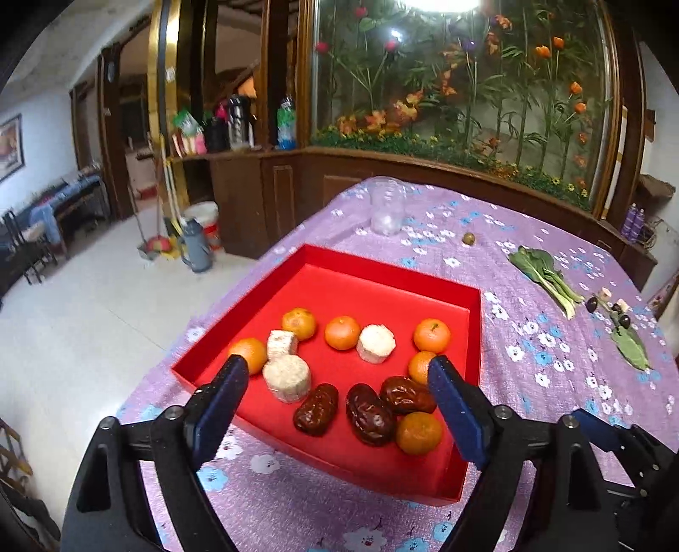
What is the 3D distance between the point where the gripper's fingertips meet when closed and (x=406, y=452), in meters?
0.10

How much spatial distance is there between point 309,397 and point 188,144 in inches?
75.14

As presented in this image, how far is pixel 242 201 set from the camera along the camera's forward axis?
4.882 feet

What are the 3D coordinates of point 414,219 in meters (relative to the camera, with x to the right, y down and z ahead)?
(0.153, -0.135, 0.501)

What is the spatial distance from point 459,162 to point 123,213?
3.65 m

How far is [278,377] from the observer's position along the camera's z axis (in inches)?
7.24

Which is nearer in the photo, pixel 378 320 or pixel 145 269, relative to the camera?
pixel 378 320

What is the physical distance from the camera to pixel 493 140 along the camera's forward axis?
1033 millimetres

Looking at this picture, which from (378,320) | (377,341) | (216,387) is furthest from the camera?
(378,320)

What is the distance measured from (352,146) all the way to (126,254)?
7.072ft

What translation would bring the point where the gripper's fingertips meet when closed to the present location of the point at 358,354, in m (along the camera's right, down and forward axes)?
(0.019, 0.029, 0.109)

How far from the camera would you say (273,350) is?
211 mm

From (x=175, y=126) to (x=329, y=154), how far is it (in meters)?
1.19

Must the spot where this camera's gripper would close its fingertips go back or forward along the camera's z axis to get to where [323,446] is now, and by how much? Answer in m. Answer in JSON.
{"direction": "forward", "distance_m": 0.038}

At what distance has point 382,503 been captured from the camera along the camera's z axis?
5.23 inches

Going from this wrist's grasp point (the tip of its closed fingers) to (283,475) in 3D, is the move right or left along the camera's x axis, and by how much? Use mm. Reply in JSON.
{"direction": "left", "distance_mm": 40}

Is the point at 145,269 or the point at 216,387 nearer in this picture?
the point at 216,387

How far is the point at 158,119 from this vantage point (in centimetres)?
135.3

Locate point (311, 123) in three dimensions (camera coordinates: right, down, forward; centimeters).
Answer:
(-15.8, -93.4, 128.7)

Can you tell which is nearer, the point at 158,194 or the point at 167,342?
the point at 167,342

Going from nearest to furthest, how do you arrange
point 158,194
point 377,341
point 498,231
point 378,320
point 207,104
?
point 377,341
point 378,320
point 498,231
point 207,104
point 158,194

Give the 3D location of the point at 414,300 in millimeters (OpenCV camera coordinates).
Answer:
(91, 17, 303)

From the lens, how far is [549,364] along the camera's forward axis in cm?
21.7

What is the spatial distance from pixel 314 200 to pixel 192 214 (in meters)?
0.93

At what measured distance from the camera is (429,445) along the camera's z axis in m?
0.15

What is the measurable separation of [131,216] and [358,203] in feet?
11.49

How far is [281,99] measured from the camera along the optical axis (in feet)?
4.14
